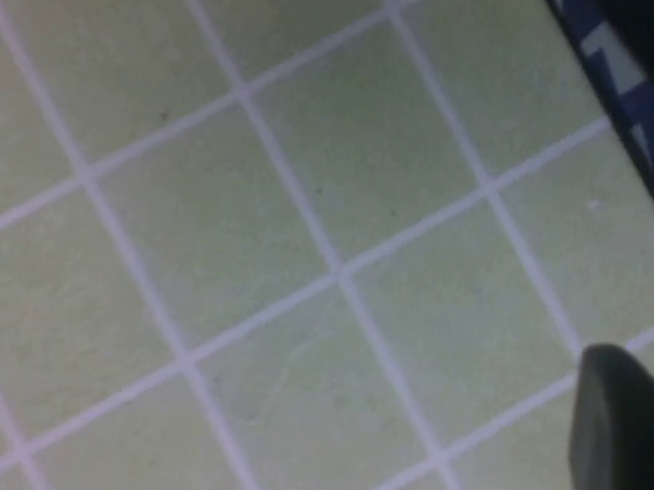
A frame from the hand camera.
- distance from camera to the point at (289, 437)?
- Approx. 18.9 centimeters.
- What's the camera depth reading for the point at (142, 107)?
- Approx. 19.4 centimeters.
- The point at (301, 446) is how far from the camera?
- Approx. 18.9 centimeters.
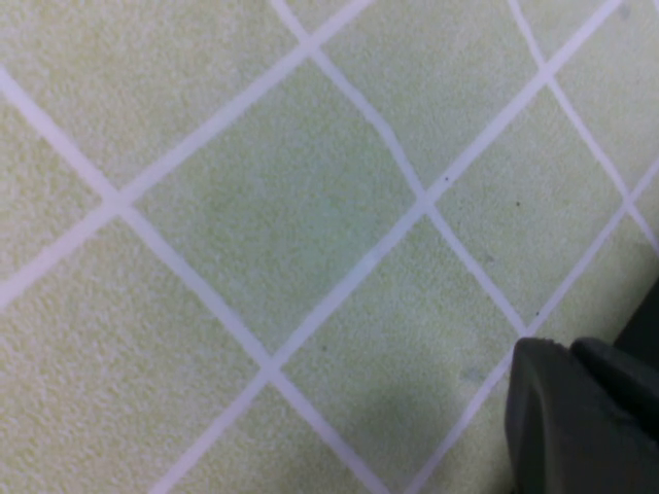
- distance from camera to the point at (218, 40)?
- Approx. 11.0 centimeters.
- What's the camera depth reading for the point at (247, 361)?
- Approx. 10.9 centimeters.
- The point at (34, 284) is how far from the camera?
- Approx. 9.4 centimeters.
